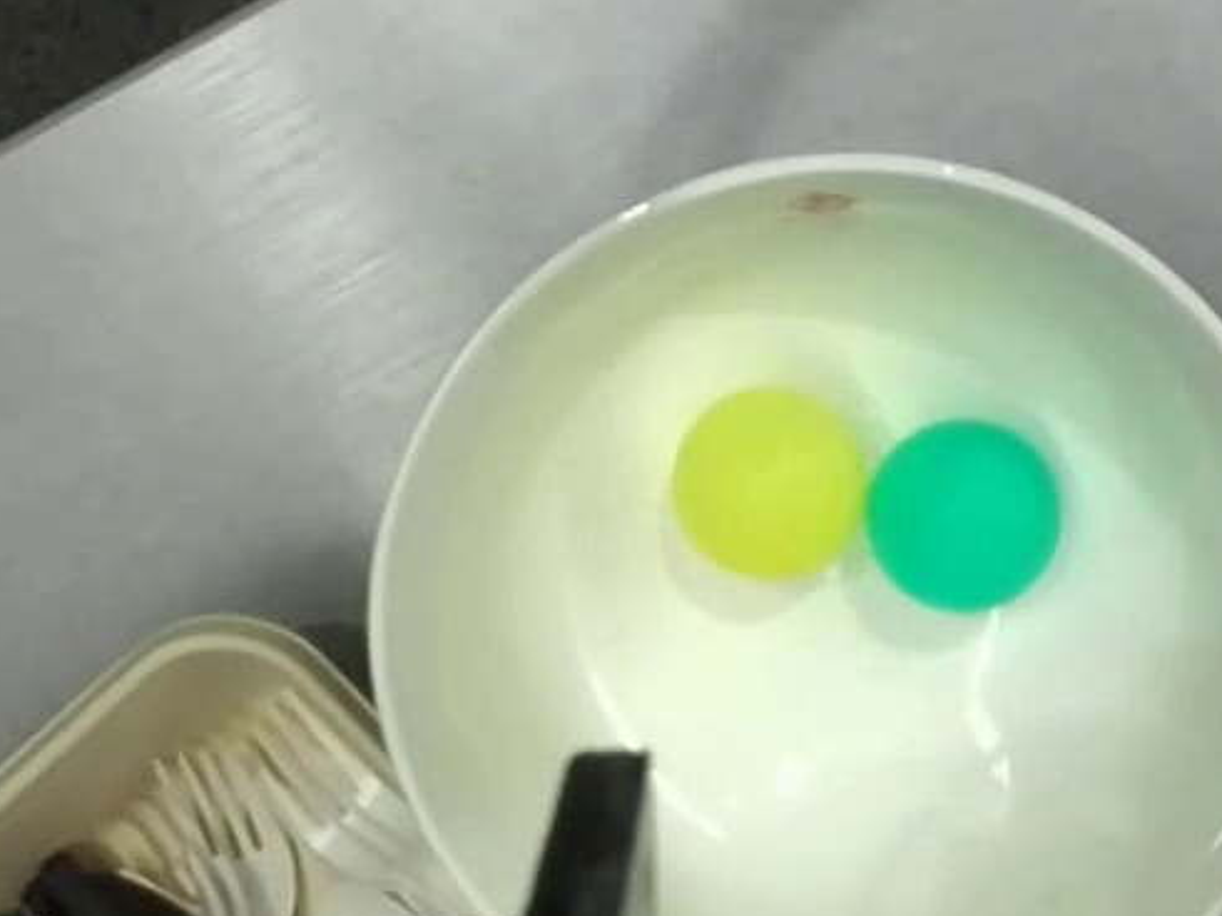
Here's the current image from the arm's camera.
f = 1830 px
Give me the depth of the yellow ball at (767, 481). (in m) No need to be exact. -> 0.37
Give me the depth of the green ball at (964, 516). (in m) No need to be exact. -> 0.36
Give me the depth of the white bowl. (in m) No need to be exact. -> 0.40
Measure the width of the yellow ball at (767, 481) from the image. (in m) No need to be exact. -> 0.04
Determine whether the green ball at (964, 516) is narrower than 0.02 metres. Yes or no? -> no
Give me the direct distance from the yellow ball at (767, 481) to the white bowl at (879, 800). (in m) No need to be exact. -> 0.08
